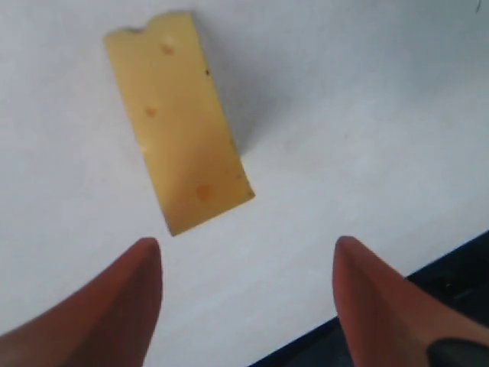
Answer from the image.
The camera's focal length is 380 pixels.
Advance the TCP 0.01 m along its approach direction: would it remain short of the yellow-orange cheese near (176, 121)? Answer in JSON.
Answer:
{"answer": true}
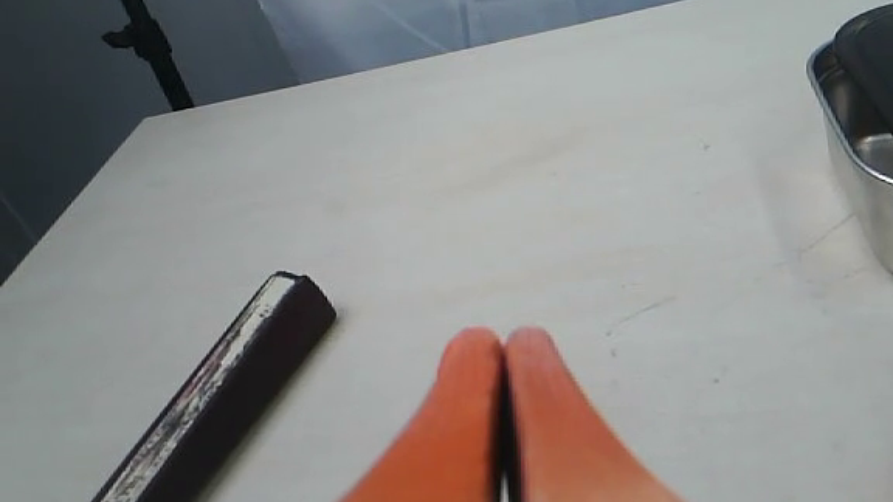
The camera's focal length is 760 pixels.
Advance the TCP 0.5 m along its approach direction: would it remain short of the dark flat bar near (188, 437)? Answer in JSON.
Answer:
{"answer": false}
